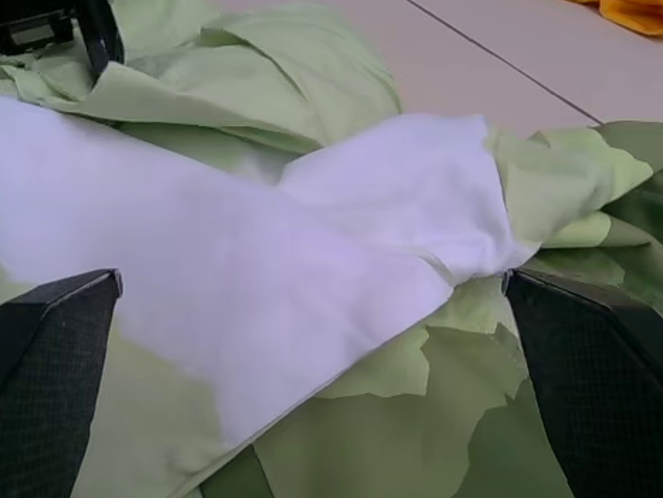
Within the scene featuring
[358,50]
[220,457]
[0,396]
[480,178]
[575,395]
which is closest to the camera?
[0,396]

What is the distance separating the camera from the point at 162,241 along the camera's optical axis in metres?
0.161

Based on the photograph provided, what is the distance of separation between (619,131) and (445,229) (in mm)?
128

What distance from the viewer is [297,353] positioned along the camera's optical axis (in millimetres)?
147

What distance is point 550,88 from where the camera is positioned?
0.368 meters

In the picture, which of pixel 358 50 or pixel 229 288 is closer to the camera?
pixel 229 288

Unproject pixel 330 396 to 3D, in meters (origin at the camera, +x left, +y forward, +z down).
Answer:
(0.001, 0.166, 0.044)

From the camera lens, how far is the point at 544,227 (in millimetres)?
203

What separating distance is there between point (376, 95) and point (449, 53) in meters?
0.149

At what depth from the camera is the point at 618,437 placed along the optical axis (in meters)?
0.073

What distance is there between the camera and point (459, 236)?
188 millimetres

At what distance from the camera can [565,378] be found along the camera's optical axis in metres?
0.086

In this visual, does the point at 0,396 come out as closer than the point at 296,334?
Yes

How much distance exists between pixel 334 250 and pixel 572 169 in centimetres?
10.9

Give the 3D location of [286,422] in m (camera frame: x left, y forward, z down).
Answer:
(0.013, 0.159, 0.049)

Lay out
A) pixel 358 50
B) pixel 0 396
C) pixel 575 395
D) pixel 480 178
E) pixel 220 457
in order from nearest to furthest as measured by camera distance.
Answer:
pixel 0 396
pixel 575 395
pixel 220 457
pixel 480 178
pixel 358 50

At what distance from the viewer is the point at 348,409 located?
0.164 m

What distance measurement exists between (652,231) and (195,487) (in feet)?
0.720

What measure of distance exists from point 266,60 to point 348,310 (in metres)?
0.131

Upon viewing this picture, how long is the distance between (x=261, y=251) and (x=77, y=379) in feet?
0.275

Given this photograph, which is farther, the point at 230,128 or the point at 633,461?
the point at 230,128

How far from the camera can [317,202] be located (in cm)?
18.6

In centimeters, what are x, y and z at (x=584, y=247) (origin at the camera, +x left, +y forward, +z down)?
(-10.3, 23.9, -0.1)
